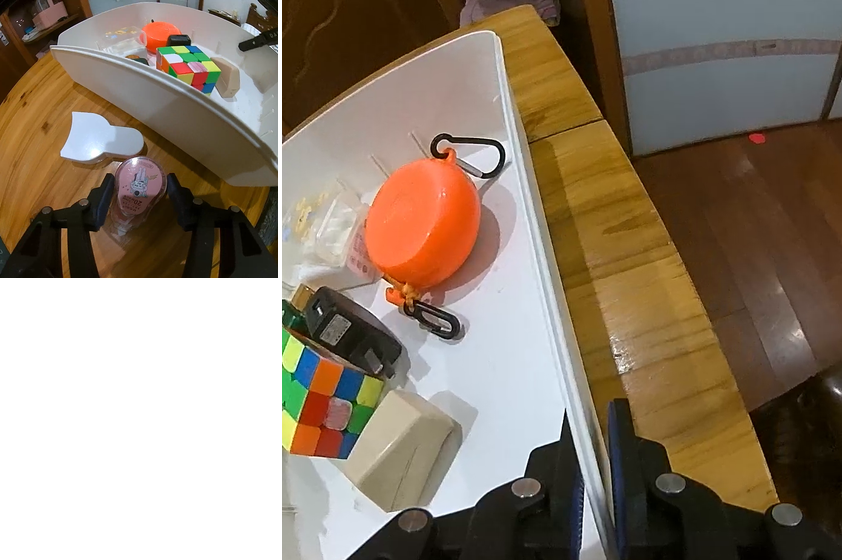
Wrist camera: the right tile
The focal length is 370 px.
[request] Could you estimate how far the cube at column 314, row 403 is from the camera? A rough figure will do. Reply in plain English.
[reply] From the viewpoint of this photo, the cube at column 314, row 403 is 15 centimeters away.
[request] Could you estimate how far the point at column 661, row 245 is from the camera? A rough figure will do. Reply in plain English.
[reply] From the viewpoint of this photo, the point at column 661, row 245 is 20 centimeters away.
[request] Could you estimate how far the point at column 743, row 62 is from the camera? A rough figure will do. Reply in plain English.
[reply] From the viewpoint of this photo, the point at column 743, row 62 is 80 centimeters away.
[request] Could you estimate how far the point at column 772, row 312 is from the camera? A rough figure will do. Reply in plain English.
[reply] From the viewpoint of this photo, the point at column 772, row 312 is 79 centimeters away.
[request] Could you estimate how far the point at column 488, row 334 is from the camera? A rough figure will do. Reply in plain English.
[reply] From the viewpoint of this photo, the point at column 488, row 334 is 19 centimeters away.
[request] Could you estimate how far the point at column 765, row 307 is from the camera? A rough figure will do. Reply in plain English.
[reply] From the viewpoint of this photo, the point at column 765, row 307 is 80 centimeters away.
